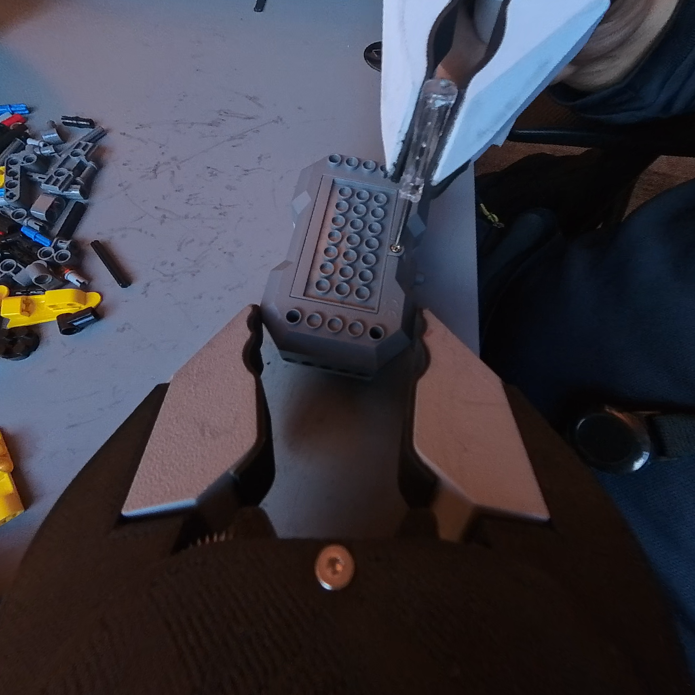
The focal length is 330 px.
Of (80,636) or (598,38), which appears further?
(598,38)

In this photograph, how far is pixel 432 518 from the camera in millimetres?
60

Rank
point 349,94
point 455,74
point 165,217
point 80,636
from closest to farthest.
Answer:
point 80,636, point 455,74, point 165,217, point 349,94

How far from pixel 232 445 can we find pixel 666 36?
299mm

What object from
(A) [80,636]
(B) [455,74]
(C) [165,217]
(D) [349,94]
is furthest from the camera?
(D) [349,94]

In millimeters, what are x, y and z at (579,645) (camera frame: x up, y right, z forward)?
(-39, 30, 45)

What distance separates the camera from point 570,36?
3.54 inches

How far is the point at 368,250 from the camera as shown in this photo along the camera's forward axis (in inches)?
5.26

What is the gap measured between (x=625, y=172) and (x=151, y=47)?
45.2cm

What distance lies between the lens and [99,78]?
0.202 meters

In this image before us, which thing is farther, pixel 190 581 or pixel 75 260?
pixel 75 260

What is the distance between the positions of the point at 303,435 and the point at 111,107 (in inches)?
9.22

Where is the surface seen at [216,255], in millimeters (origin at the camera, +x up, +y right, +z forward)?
(50, -72, 173)

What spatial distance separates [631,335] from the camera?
165 mm

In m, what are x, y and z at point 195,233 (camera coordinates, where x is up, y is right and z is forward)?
(0.063, -0.085, 0.175)

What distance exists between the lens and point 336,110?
21.5cm

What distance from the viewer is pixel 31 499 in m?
0.130

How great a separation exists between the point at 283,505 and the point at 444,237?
0.165 m

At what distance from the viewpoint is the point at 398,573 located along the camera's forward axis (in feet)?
0.165

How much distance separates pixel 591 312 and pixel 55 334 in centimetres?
27.6

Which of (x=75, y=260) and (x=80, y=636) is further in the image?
(x=75, y=260)

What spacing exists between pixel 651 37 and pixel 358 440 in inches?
10.51

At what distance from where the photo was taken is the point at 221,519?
0.218ft
